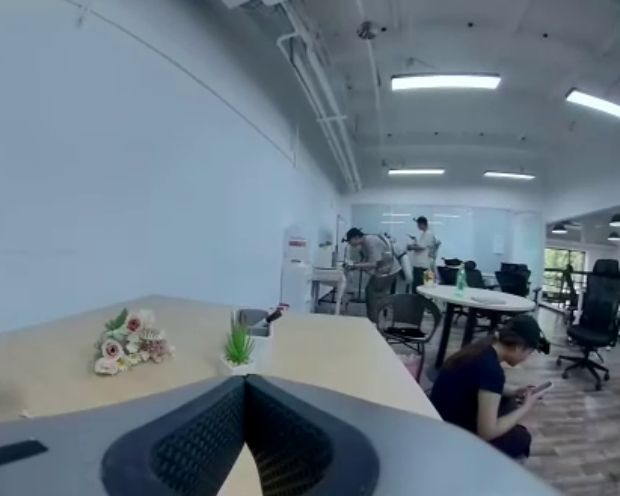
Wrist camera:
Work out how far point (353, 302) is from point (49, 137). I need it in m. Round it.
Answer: approx. 4.09 meters
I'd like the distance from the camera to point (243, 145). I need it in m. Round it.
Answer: approx. 1.83 meters
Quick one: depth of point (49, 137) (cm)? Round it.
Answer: approx. 45 centimeters
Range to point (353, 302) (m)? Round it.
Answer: approx. 3.91 meters
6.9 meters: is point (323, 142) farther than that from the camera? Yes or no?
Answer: no
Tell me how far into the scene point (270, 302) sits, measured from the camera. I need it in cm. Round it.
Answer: approx. 241 centimeters
